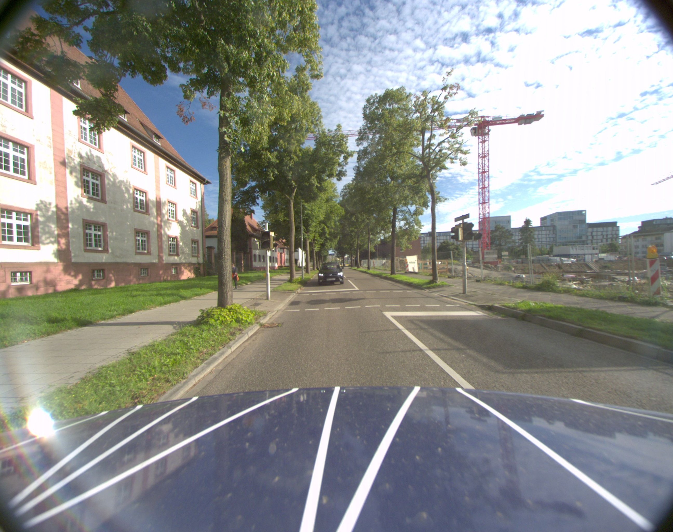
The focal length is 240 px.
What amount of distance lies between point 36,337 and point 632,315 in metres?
14.0

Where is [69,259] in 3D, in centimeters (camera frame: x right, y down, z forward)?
(-1528, -51, 1348)

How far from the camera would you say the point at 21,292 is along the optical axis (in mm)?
11356

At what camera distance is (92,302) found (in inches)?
335

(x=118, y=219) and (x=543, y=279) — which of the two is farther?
(x=118, y=219)

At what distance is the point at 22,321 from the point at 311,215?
900 inches

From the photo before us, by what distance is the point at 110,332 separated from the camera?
574 cm

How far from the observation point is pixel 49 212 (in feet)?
41.4

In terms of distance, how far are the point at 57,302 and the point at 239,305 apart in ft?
23.1

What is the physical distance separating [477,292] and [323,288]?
354 inches

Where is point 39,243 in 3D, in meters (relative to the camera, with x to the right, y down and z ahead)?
(-15.32, -1.31, 12.14)

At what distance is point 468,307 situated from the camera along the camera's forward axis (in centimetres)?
846

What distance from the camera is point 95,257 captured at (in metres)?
15.1

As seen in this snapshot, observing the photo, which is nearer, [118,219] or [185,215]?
[118,219]

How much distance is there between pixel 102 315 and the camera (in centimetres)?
690

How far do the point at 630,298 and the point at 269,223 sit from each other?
87.8 ft

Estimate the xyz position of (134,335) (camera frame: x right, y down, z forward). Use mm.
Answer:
(-4696, 1534, 5451)

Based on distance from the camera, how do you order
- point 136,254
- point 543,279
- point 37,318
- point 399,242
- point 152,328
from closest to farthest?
point 152,328
point 37,318
point 543,279
point 136,254
point 399,242

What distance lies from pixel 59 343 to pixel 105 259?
47.3 feet

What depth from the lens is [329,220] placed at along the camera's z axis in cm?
3679

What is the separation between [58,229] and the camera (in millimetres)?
12999

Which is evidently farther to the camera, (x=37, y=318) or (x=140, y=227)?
(x=140, y=227)

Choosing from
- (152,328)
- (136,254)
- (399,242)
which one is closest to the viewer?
(152,328)
